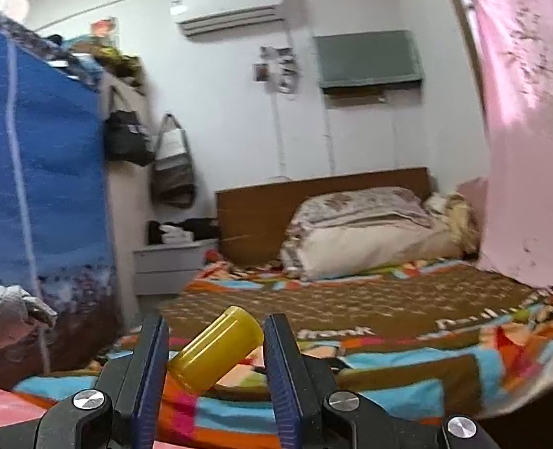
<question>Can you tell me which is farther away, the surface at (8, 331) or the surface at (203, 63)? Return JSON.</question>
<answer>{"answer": "surface at (203, 63)"}</answer>
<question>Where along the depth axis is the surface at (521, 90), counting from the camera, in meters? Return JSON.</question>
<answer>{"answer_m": 1.28}</answer>
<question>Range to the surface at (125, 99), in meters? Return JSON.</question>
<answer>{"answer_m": 2.12}</answer>
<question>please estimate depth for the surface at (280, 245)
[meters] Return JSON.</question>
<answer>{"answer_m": 2.49}</answer>
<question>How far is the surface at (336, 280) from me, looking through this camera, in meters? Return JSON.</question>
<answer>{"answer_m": 1.83}</answer>
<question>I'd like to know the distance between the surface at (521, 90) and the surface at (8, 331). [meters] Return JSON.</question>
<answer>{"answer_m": 1.68}</answer>
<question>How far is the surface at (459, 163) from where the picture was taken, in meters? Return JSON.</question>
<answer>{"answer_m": 2.12}</answer>
